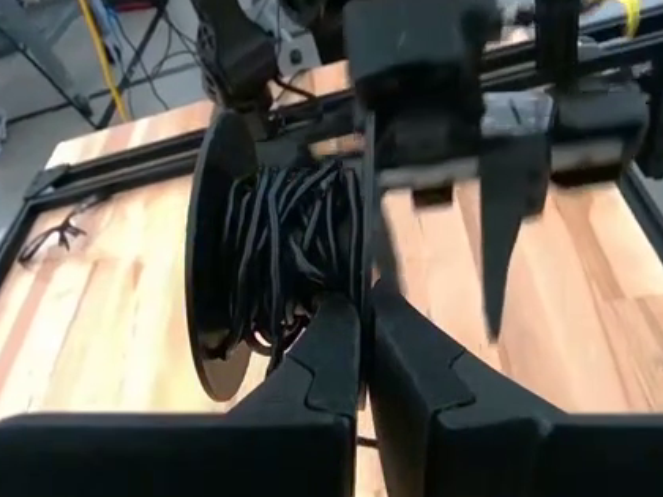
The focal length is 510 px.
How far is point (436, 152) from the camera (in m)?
0.239
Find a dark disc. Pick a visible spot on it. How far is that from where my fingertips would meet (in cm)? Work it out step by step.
Where the fingertips would meet: pixel (356, 318), depth: about 11.0 cm
Dark disc: pixel (221, 355), depth: about 12.4 cm
Forward = object depth - fingertip depth = 12.4 - 11.0 = 1.4 cm
Right of the fingertips: about -3.1 cm
Down from the fingertips: about 1.2 cm
Total distance = sqrt(forward^2 + right^2 + down^2) = sqrt(1.4^2 + (-3.1)^2 + 1.2^2) = 3.6 cm
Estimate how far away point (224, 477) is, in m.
0.035
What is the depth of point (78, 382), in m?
0.512
